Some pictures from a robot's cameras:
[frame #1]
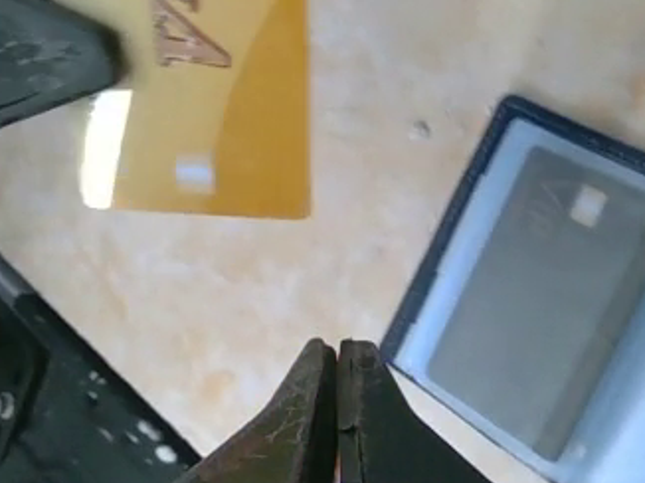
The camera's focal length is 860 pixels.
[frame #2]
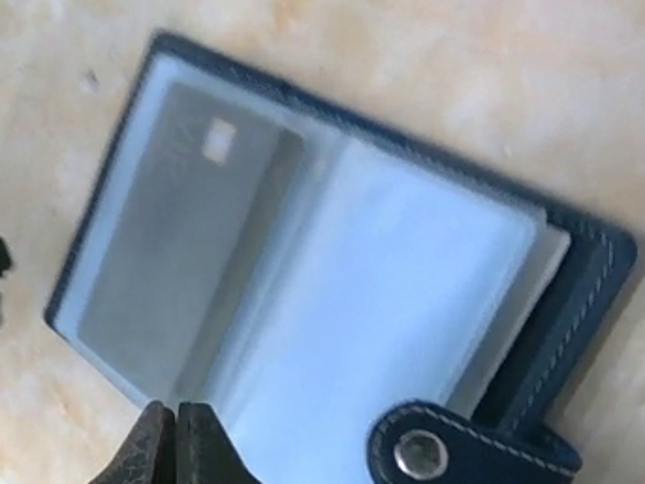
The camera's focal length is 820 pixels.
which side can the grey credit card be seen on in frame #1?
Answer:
right
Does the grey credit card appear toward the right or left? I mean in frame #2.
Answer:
left
